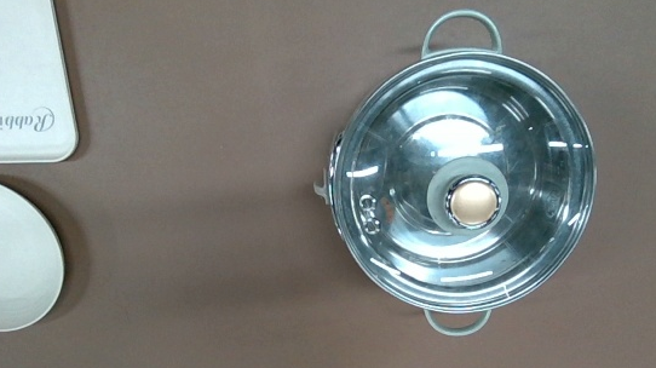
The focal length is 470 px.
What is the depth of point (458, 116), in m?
0.482
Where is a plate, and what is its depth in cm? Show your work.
Location: (22, 248)
Opposite edges: (23, 199), (23, 327)
Apparent size = 327 - 199 = 128 px
Physical size ≈ 16.6 cm
Depth = focal length · physical size / apparent size = 470 · 16.6 / 128 = 61.0 cm
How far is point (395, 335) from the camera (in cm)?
61.4
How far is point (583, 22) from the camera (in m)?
0.507
